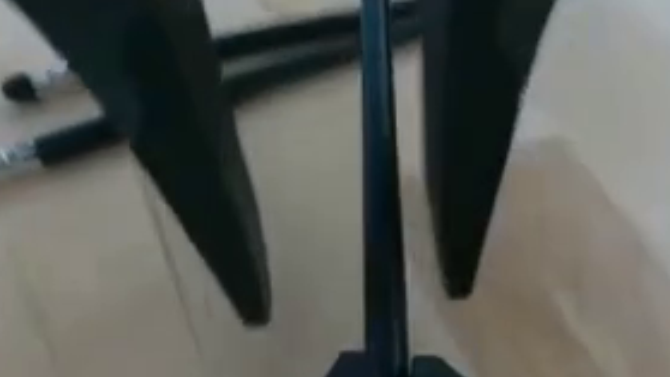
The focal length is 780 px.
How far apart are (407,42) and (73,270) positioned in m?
0.098

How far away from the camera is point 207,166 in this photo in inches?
4.45

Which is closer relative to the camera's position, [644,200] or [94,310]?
[94,310]

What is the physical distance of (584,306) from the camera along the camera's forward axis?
14.8 cm

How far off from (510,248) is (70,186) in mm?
92

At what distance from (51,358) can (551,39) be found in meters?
0.139

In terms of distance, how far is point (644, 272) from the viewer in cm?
15.4

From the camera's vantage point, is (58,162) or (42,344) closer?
(42,344)

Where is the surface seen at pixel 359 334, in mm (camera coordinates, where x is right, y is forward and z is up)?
(4, 143, -27)

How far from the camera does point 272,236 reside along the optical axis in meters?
0.157

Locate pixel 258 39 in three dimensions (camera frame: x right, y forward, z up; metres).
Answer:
(-0.019, 0.193, 0.036)

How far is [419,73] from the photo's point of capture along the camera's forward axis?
19.0 centimetres

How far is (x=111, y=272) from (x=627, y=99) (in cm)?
12.3

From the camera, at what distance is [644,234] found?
16.0 cm

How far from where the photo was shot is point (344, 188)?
6.52 inches

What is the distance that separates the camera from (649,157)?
0.174 m

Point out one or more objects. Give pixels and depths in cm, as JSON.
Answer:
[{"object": "slim dark brush", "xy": [375, 133], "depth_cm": 12.0}]

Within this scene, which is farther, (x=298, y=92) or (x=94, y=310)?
(x=298, y=92)
